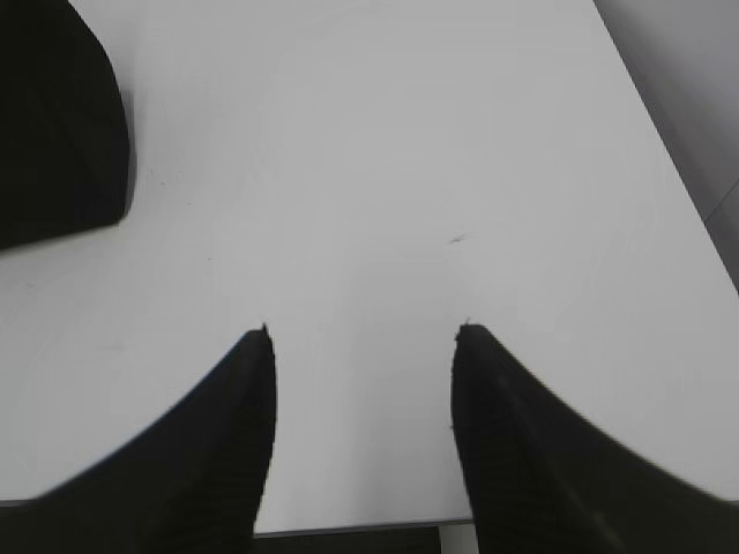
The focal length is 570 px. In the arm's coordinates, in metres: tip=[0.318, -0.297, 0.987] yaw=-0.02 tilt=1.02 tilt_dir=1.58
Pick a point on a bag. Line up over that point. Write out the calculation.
Bag: at (59, 126)
Going straight down, the gripper lands at: (377, 528)
Offset right in the image ≈ -0.180 m
Offset up in the image ≈ 0.204 m
Image right, in the arm's axes = (cos(yaw), sin(yaw)) = (cos(-0.02), sin(-0.02)) = (1.000, -0.020)
Image up, in the arm's axes = (-sin(yaw), cos(yaw)) = (0.020, 1.000)
Move = offset right × image right + offset up × image up = -0.180 × (1.000, -0.020) + 0.204 × (0.020, 1.000) = (-0.176, 0.208) m
Goal = tip + move = (0.318, -0.297) + (-0.176, 0.208) = (0.142, -0.089) m
Length of the move = √((-0.176)² + 0.208²) = 0.272 m
Lined up before the move (within 0.02 m)? 0.272 ≥ 0.02, so no
